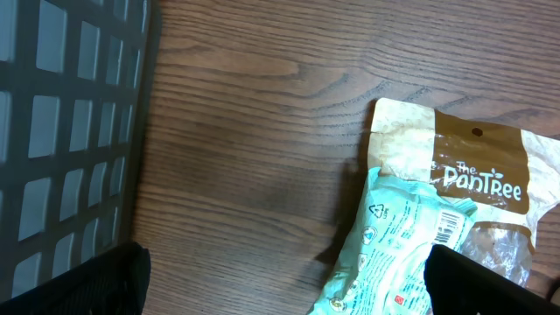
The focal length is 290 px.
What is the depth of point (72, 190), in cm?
14.6
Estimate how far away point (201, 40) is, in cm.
22.9
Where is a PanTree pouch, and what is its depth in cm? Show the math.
Position in the image: (486, 162)
Edges: (368, 158), (543, 214)
Apparent span = √((543 - 368)² + (214 - 158)²) = 184 px
Real span ≈ 12.9 cm
Distance from the camera = focal length · real span / apparent span = 290 · 12.9 / 184 = 20.3 cm
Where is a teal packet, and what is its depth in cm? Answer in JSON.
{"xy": [409, 221], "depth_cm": 18.0}
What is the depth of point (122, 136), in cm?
18.9
